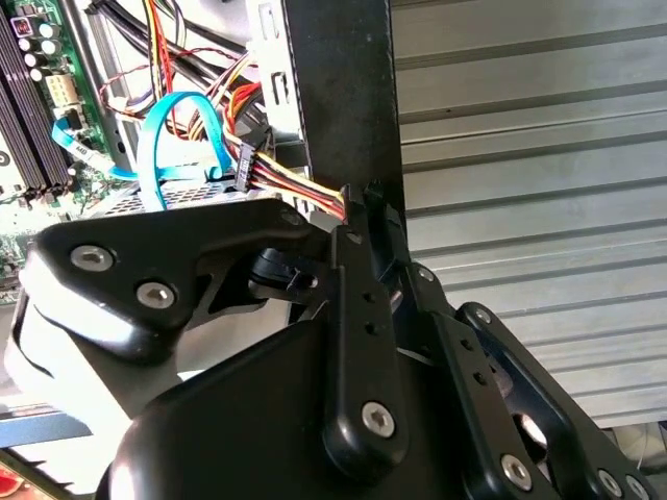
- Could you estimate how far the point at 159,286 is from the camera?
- 7.6 centimeters
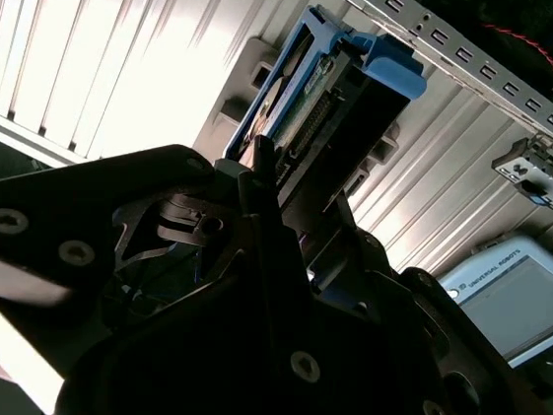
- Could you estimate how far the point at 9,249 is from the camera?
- 6.3 centimeters
